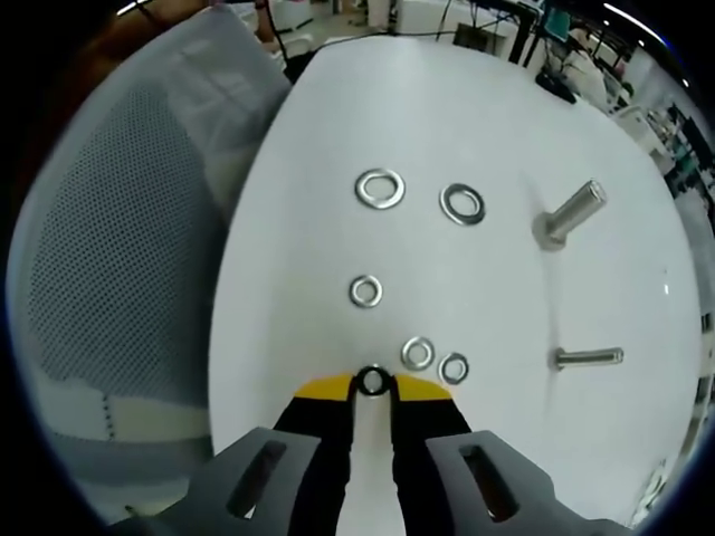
[request] teleop here, will the small washer @ x=381, y=203 fit between the pads at 7 centimetres open? (Y/N)
[reply] Y.
[request] Depth reading at the small washer @ x=381, y=203? Give it in centimetres. Roughly is fine. Leave out the unit.
[reply] 16
